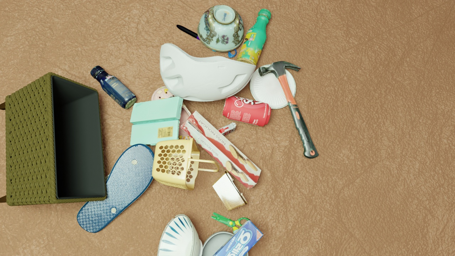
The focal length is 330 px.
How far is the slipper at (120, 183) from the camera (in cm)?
93.9
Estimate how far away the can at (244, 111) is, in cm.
102.3
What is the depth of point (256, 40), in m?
1.058
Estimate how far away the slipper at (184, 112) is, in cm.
99.6
